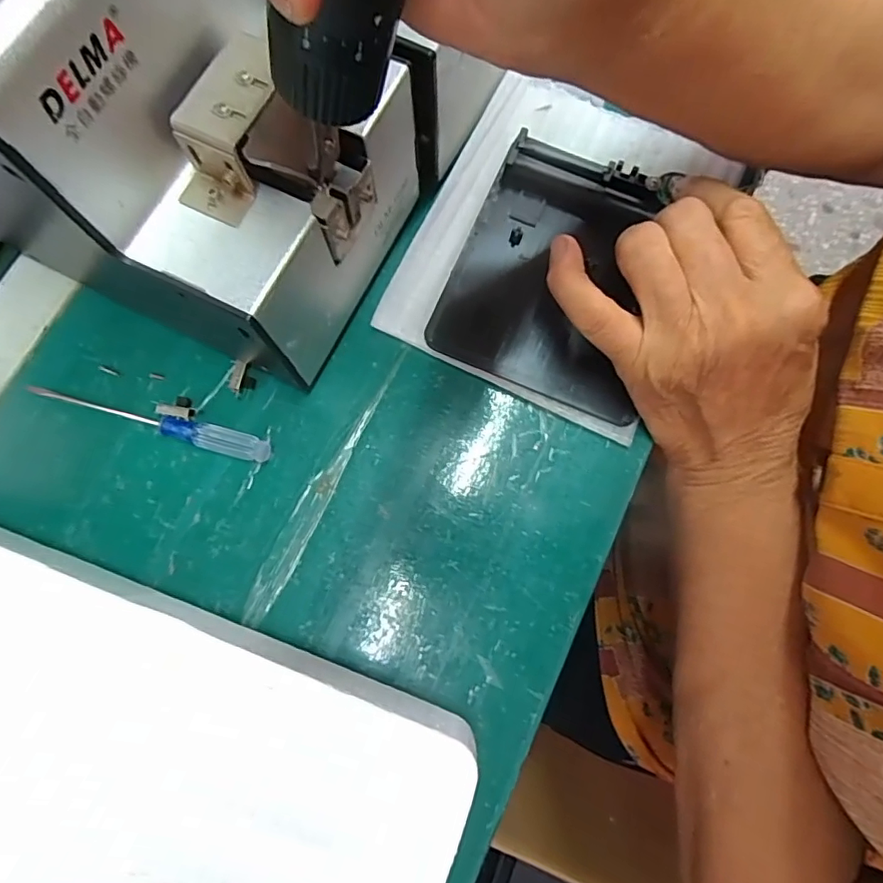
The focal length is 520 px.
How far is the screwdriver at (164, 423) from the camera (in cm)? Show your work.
Opposite edges: (32, 386), (264, 462)
True size parallel to the image plane ~ 11.9 cm
Size in pixels = sqrt((264 - 32)**2 + (462 - 386)**2) = 244 px
Depth = focal length * true size / size in pixels = 520 * 11.9 / 244 = 25.4 cm
